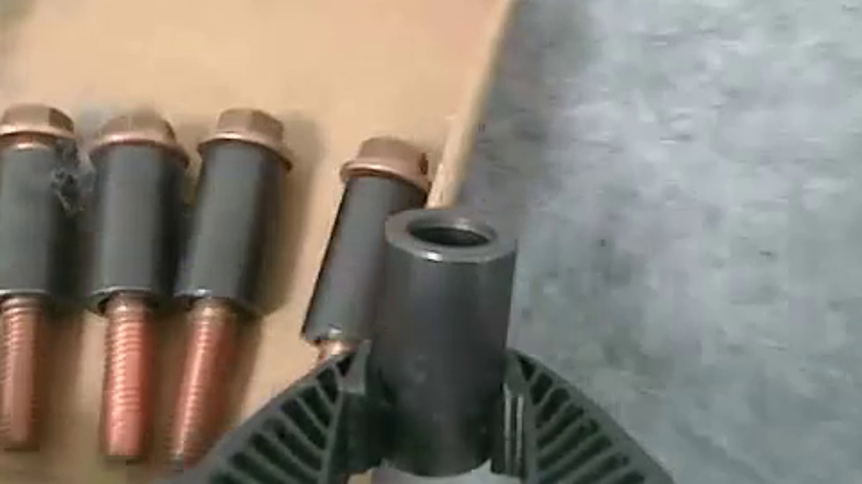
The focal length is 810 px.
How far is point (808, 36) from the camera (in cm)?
21.9
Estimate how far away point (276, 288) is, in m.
0.20
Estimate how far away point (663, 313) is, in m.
0.18
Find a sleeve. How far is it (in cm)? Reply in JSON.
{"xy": [445, 294], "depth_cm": 10.8}
